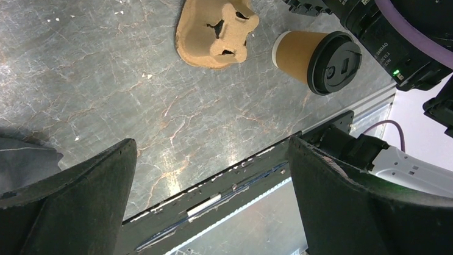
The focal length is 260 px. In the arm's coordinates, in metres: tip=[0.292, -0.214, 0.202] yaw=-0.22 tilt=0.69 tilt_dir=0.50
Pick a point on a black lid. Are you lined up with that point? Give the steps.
Black lid: at (335, 63)
Spot straight below the gripper: (121, 63)
Offset right in the picture: about 0.242 m
Offset up in the picture: about -0.011 m
Picture right, in the arm's axes = (cos(yaw), sin(yaw)) = (cos(-0.22), sin(-0.22)) = (0.976, -0.218)
Picture up, in the arm's axes = (-sin(yaw), cos(yaw)) = (0.218, 0.976)
Move = offset right * picture right + offset up * picture up = 0.242 * (0.976, -0.218) + (-0.011) * (0.218, 0.976) = (0.234, -0.063) m
Goal = tip + move = (0.292, -0.214) + (0.234, -0.063) = (0.526, -0.277) m
Length of the move = sqrt(0.234^2 + (-0.063)^2) = 0.242 m
Lined up (within 0.02 m)? 0.242 >= 0.02, so no
